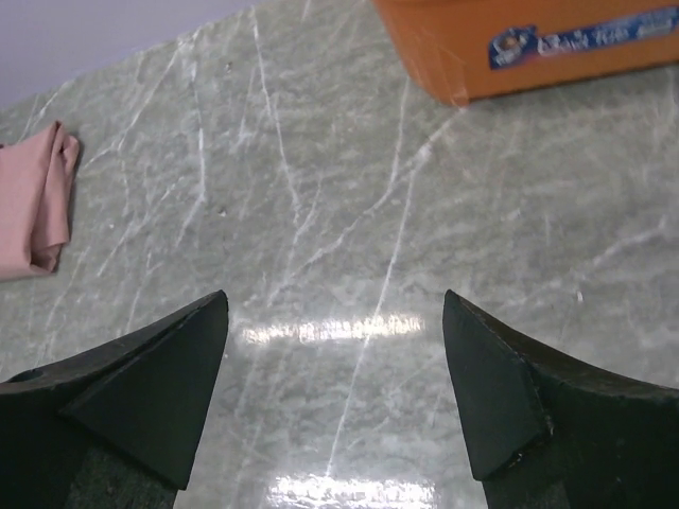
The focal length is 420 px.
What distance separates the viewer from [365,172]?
1.373 ft

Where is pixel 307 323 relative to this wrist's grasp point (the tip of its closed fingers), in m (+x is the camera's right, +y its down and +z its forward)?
(-0.034, 0.050, 0.252)

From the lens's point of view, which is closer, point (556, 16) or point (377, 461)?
point (556, 16)

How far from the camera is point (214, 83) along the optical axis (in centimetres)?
53.2

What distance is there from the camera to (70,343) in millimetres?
514

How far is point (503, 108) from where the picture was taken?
0.382 meters

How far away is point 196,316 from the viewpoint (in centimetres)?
12.0

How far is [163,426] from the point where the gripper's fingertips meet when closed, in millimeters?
67

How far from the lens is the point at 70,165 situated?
58.7cm

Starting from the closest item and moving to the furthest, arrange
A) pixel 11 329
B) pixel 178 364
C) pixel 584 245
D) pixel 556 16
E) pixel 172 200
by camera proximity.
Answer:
1. pixel 178 364
2. pixel 556 16
3. pixel 584 245
4. pixel 172 200
5. pixel 11 329

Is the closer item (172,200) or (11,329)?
(172,200)

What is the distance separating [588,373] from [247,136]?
46.9 cm

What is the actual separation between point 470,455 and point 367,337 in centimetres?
26.4

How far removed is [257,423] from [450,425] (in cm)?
18.1

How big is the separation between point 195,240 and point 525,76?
372 millimetres

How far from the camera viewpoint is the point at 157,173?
0.530 metres

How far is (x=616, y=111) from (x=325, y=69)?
0.967 ft

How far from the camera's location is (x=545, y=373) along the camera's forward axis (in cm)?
7.8

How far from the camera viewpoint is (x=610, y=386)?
0.069m

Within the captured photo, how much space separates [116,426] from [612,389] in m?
0.089

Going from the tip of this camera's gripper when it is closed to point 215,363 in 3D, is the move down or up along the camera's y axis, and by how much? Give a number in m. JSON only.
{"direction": "down", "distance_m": 0.018}

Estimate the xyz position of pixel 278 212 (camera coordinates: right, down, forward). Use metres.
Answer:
(-0.074, -0.043, 0.445)

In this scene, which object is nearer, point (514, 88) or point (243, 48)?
point (514, 88)

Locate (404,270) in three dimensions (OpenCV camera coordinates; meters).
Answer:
(0.051, 0.017, 0.378)

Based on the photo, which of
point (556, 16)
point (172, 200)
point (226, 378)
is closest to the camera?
point (556, 16)

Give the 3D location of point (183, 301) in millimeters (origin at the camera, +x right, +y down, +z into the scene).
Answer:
(-184, 55, 463)

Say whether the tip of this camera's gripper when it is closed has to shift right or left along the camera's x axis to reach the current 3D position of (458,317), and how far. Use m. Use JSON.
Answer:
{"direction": "right", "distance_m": 0.039}
